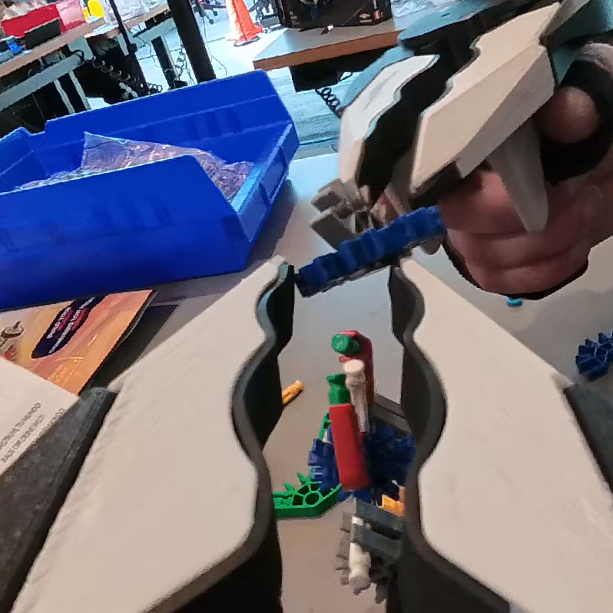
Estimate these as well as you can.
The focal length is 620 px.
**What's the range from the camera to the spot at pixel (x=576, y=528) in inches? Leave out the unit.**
2.7

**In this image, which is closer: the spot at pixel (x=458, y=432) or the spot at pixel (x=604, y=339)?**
spot at pixel (x=458, y=432)

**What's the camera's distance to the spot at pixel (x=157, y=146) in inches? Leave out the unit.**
23.5

